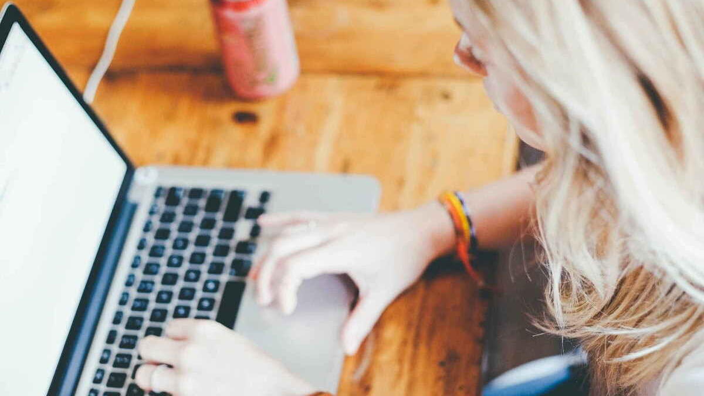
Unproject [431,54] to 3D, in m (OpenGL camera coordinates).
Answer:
(0.11, 0.19, -0.88)

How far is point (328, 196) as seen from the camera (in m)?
0.78

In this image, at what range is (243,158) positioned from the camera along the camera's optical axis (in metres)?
0.84

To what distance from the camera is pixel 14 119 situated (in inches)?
23.8

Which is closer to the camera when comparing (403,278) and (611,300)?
(611,300)

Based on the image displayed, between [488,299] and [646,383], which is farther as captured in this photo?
[488,299]

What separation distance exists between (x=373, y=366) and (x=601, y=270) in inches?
9.6

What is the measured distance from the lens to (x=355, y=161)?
814 millimetres

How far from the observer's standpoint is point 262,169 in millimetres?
816

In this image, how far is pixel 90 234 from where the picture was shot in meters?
0.72

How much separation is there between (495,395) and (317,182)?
32 cm

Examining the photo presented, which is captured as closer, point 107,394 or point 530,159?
point 107,394

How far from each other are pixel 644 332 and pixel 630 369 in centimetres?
4

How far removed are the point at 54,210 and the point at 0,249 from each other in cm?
7

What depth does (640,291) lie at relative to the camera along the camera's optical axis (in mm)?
544

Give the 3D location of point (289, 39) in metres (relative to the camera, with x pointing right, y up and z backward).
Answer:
(-0.08, 0.20, -0.83)

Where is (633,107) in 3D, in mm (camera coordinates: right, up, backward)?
(179, 58, -421)

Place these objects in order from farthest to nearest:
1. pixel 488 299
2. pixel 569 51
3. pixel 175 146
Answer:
1. pixel 175 146
2. pixel 488 299
3. pixel 569 51

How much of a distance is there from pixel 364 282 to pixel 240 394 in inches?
6.5

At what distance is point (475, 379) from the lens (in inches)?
25.3

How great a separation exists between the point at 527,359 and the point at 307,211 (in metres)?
0.29

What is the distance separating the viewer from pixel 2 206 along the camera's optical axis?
1.96 ft

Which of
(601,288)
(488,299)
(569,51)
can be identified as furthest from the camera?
(488,299)
